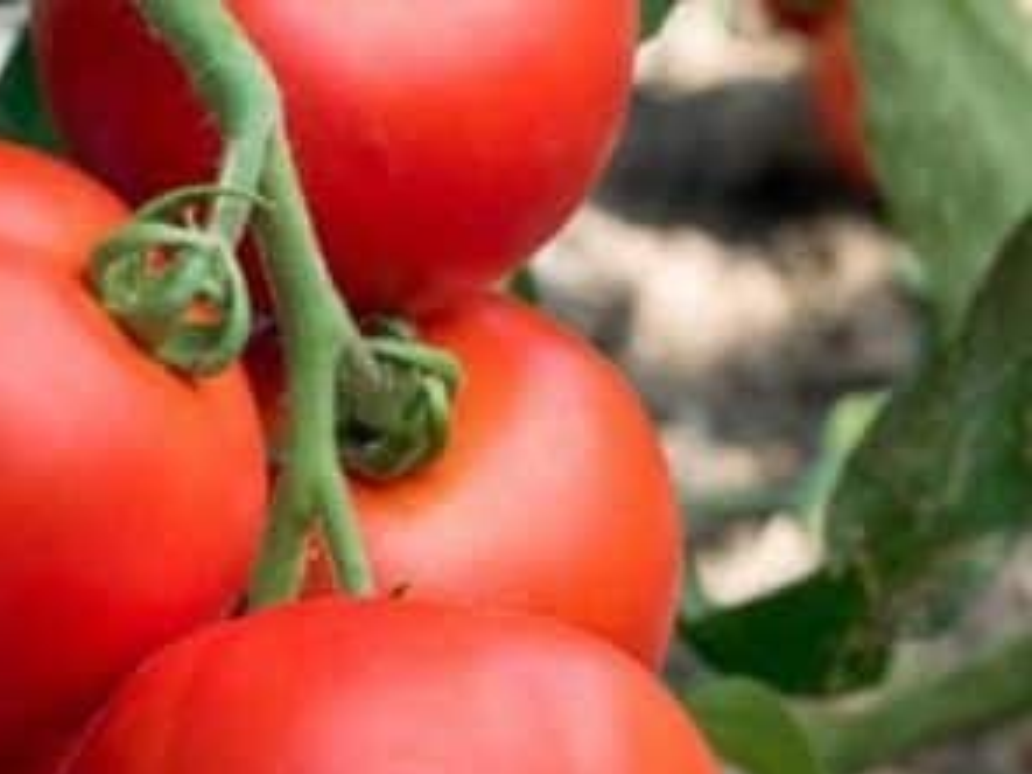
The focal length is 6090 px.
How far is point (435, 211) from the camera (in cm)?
66.2
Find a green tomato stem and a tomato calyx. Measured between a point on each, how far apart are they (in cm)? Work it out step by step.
Green tomato stem: pixel (306, 397), depth ≈ 63.2 cm
Tomato calyx: pixel (180, 281), depth ≈ 61.3 cm
Difference in the image plane ≈ 1.7 cm
Depth difference = 63.2 - 61.3 = 1.9 cm
Total distance = sqrt(difference in the image plane^2 + depth difference^2) = sqrt(1.7^2 + 1.9^2) = 2.5 cm
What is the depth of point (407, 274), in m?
0.67
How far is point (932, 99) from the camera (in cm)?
98.3
